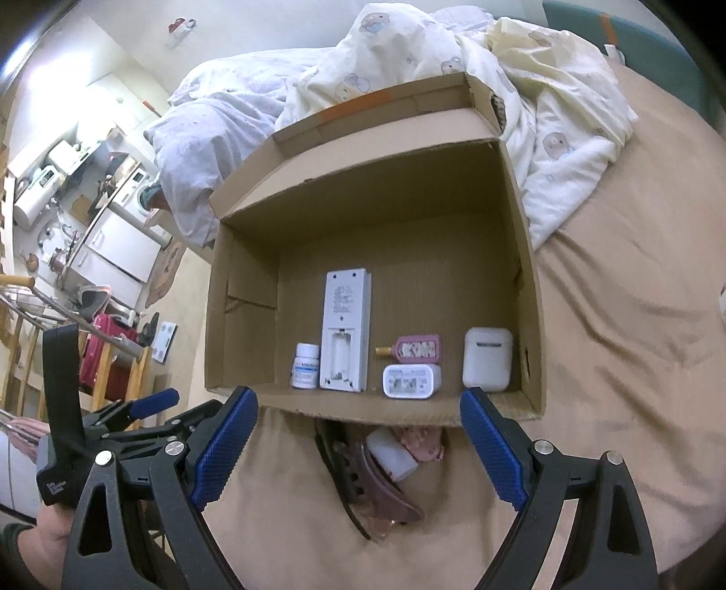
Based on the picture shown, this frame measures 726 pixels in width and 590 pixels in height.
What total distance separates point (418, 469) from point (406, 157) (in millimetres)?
248

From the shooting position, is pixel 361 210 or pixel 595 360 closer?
pixel 595 360

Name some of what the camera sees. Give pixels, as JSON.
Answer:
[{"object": "tan bed", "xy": [613, 363]}]

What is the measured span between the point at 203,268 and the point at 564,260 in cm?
184.8

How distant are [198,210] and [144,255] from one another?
2420 millimetres

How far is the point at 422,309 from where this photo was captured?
0.258 m

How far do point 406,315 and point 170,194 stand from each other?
524mm

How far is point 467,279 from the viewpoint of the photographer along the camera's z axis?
0.242 meters

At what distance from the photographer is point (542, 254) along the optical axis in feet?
0.783

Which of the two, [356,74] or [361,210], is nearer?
[361,210]

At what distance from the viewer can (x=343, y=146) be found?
0.263m

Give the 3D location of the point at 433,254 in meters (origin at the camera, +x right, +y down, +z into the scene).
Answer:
(0.070, -0.059, 0.260)

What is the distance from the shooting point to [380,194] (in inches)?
9.02

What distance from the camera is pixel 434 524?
0.178m

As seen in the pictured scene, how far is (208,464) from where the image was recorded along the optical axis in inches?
2.56

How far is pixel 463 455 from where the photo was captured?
0.650 feet

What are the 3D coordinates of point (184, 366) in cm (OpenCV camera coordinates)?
(-92.1, 27.1, 122.9)

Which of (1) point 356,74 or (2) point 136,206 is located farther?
(2) point 136,206
